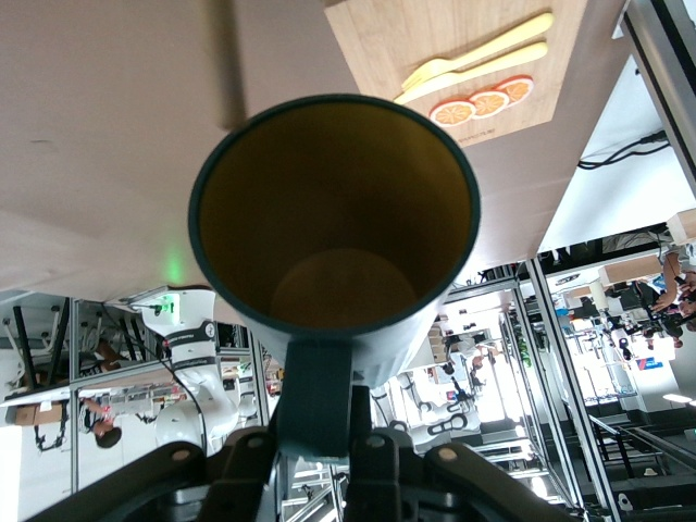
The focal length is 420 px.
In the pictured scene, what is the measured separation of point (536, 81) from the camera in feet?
1.692

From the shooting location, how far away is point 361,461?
107mm

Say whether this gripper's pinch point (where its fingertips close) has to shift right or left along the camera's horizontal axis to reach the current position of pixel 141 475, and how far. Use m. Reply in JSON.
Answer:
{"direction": "left", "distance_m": 0.040}

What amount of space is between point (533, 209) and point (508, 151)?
1.238 ft

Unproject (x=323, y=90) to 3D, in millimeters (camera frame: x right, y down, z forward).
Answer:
(-32, -202, 486)

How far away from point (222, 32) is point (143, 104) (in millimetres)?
133

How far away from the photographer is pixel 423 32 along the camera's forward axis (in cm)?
40.7

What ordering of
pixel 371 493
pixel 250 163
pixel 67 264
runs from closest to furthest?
pixel 371 493 < pixel 250 163 < pixel 67 264

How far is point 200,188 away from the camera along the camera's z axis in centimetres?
12.2

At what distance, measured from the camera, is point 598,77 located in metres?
0.557

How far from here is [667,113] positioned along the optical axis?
0.414 meters

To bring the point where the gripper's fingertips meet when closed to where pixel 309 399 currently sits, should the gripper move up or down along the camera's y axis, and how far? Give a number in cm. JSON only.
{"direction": "up", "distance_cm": 2.7}

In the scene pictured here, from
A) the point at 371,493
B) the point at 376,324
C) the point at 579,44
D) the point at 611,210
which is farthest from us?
the point at 611,210

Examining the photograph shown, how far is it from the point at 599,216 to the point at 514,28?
99.9cm

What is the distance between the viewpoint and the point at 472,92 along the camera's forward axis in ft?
1.691

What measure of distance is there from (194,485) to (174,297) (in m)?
1.074

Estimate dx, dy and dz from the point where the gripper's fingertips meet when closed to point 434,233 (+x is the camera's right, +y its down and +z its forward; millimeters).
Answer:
(43, -75, 1)

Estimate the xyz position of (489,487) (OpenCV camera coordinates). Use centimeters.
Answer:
(3.2, 5.1, 9.6)

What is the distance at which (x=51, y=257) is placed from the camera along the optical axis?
2.541 ft

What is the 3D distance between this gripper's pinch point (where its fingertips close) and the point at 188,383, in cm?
102.1

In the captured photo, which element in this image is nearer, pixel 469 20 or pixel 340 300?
pixel 340 300

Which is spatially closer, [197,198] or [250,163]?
[197,198]

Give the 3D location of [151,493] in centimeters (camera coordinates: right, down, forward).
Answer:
(-4.6, 5.3, 9.6)

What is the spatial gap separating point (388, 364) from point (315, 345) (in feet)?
0.137

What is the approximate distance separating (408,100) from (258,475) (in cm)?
48.5

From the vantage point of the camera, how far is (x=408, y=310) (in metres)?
0.111

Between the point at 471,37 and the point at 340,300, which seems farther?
the point at 471,37
